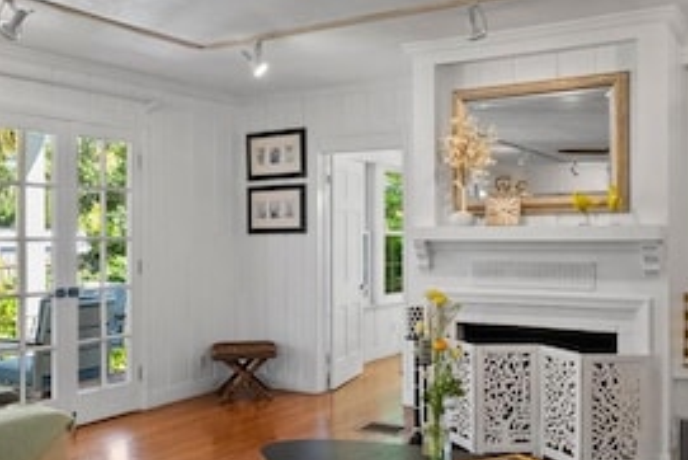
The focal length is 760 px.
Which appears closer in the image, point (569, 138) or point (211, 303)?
point (569, 138)

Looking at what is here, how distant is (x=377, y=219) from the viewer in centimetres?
727

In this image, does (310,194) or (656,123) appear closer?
(656,123)

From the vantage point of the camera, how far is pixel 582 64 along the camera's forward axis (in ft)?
13.7

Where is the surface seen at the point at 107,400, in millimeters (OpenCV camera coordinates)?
(-1626, 1201, 5482)

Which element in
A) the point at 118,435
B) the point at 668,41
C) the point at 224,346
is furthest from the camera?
the point at 224,346

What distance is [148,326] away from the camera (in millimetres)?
5757

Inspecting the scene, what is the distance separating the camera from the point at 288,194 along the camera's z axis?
6.20 m

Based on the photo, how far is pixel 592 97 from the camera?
13.6 ft

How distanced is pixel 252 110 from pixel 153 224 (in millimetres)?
1305

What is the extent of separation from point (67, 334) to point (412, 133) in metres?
2.66

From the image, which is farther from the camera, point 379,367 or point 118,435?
point 379,367

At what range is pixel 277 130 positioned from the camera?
20.5 feet

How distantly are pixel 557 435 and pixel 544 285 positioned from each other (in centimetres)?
85

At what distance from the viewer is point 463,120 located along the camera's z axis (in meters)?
4.50

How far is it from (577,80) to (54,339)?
3707 mm

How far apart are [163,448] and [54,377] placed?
3.43ft

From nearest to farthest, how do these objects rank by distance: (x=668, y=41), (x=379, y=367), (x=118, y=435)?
(x=668, y=41) → (x=118, y=435) → (x=379, y=367)

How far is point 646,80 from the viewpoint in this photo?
3913mm

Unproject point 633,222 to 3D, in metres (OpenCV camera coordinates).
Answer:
(1.58, -0.04, 3.97)

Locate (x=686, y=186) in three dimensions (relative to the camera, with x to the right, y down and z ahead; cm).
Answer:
(206, -26, 437)

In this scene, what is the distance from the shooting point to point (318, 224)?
236 inches

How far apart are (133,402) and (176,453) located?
1259 mm
